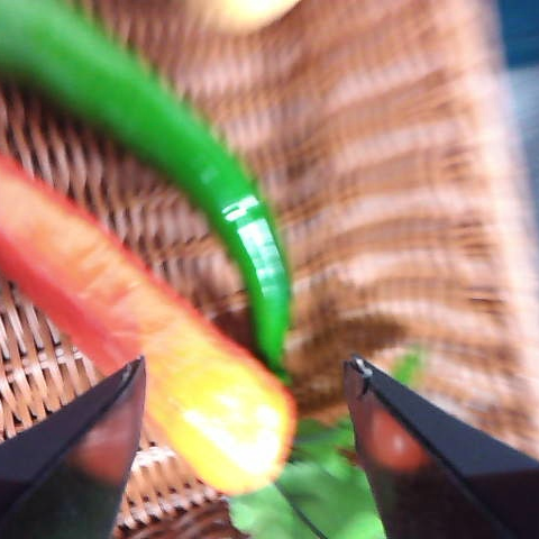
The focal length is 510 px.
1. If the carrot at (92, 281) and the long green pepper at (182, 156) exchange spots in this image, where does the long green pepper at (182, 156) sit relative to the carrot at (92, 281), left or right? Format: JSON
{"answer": "left"}
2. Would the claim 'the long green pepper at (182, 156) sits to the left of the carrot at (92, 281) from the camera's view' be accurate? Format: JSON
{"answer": "no"}
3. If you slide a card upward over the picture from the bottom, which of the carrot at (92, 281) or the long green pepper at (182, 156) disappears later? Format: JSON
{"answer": "the long green pepper"}
